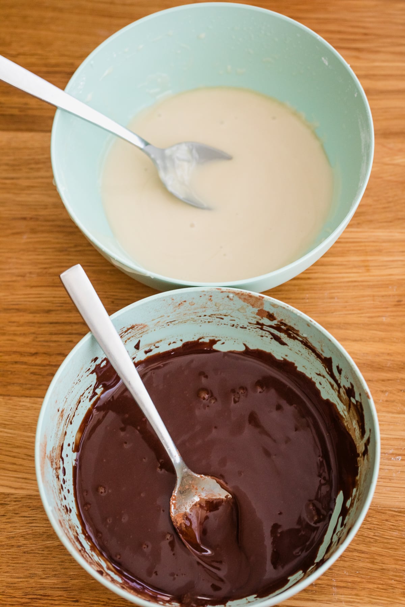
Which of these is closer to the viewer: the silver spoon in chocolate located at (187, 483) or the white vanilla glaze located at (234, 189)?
It looks like the silver spoon in chocolate is nearer.
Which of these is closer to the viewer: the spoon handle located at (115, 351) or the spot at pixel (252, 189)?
It looks like the spoon handle located at (115, 351) is nearer.
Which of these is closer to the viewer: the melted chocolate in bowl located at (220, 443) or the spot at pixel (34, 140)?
It looks like the melted chocolate in bowl located at (220, 443) is nearer.
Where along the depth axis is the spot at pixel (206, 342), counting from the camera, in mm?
The spot at pixel (206, 342) sits about 372 millimetres away.
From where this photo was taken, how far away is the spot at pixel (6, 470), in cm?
Roughly 36.5 centimetres.
